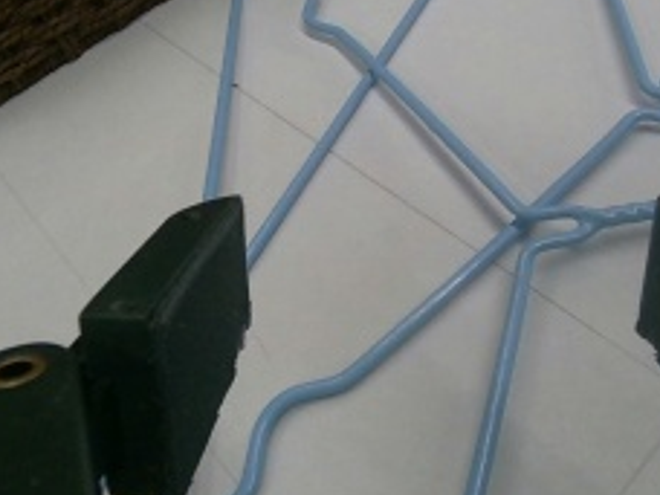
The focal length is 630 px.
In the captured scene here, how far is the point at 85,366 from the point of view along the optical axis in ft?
0.24

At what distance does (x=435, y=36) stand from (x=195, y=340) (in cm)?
20.5

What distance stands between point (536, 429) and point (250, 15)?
0.725 ft

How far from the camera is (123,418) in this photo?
74 millimetres

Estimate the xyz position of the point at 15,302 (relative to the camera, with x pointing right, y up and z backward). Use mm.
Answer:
(-104, -18, -221)

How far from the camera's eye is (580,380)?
158 millimetres

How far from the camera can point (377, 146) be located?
222 millimetres

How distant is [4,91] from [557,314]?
254 millimetres

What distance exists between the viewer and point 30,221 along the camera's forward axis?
242mm

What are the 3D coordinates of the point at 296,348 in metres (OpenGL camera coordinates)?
(-0.009, -0.029, -0.184)

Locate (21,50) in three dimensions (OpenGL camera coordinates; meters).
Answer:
(-0.134, 0.087, -0.283)

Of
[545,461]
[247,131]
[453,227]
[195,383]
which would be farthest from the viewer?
[247,131]

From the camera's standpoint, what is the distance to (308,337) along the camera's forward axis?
185mm

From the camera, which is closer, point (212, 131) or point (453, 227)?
point (453, 227)

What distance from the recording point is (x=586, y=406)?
0.15 meters

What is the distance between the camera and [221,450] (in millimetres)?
172

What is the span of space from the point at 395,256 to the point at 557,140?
2.71 inches

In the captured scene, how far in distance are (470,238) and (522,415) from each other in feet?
0.18

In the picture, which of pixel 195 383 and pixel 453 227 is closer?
pixel 195 383

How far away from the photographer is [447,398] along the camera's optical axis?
16.4cm

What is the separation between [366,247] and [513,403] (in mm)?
66

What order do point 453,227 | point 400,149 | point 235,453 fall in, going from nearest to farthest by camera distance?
point 235,453, point 453,227, point 400,149
